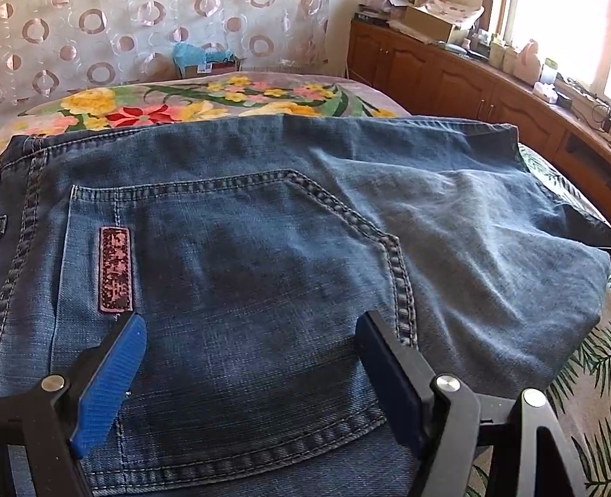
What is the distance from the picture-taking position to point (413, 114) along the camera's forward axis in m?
1.578

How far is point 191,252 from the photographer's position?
142mm

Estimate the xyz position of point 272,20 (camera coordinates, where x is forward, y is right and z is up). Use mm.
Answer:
(1506, -132, 1248)

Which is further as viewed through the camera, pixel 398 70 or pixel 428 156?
pixel 398 70

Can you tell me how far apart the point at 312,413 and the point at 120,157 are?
0.526ft

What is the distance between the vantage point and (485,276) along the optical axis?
0.148 metres

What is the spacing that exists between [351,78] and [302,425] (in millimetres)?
2156

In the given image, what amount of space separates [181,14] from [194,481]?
183.8 centimetres

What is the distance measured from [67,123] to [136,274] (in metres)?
0.848

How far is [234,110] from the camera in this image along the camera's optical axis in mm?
861

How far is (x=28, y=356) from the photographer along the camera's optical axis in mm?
90

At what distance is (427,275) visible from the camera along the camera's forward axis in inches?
5.95

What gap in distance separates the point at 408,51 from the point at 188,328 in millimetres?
1800

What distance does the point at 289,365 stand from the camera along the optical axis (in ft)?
0.381

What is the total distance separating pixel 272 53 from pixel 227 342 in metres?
1.898

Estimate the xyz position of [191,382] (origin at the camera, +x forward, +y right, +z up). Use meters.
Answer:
(0.106, -0.039, -0.048)

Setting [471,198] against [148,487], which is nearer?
[148,487]

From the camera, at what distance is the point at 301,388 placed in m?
0.112

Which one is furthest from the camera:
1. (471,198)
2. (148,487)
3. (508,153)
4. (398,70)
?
(398,70)

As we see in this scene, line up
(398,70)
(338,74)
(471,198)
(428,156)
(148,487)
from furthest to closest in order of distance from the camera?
(338,74) → (398,70) → (428,156) → (471,198) → (148,487)

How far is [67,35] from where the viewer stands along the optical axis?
1.040 meters

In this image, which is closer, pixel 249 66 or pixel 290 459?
pixel 290 459

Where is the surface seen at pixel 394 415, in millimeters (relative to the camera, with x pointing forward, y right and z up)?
(82, 26, -46)
